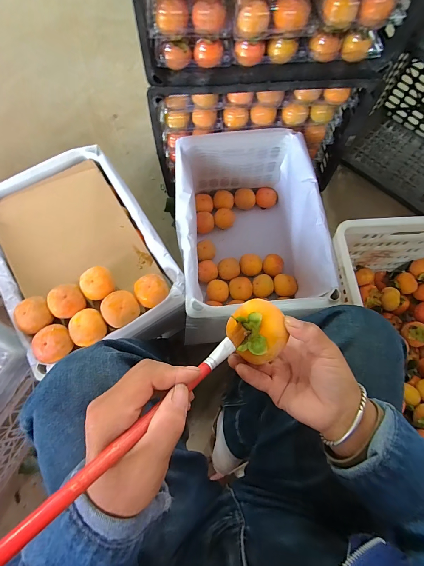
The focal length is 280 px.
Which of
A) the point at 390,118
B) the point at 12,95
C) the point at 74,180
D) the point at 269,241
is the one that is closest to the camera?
the point at 74,180

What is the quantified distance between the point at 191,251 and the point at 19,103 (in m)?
1.000

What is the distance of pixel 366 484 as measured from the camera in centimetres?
24.1

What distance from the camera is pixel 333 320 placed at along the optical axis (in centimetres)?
39.0

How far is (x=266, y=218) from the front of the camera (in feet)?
2.623

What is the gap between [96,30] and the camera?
1.075 metres

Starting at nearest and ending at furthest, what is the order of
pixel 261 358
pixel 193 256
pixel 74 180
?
pixel 261 358 < pixel 193 256 < pixel 74 180

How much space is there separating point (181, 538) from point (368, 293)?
59.3 centimetres

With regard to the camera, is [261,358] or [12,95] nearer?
[261,358]

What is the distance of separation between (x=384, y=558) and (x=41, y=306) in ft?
1.692

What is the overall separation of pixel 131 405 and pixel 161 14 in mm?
592

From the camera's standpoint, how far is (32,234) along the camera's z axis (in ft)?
1.863

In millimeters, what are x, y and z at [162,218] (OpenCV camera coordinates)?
(-150, -195, 831)

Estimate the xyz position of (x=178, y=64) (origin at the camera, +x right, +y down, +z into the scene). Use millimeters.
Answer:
(-65, -416, 529)

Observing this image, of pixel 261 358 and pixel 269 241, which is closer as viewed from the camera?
pixel 261 358

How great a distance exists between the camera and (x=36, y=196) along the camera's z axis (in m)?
0.589

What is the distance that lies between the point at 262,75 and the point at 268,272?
41.9 centimetres

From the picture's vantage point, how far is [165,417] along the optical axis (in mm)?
188

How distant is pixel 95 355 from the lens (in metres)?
0.300

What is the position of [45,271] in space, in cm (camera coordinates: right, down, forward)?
(-33.6, -2.3, 55.9)

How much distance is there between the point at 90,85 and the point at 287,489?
1.297m

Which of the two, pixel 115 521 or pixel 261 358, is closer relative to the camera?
pixel 115 521

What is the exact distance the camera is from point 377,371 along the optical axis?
1.159 feet
